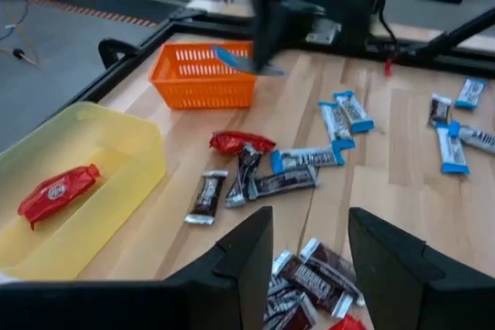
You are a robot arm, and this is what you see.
Question: Given the dark brown candy bar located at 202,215, is the yellow tray located at 100,137 left or right of it in the image?
Answer: Left.

Question: Reply with right or left: which side of the red wrapper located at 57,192 is the dark brown candy bar on in the image?
Answer: Right.

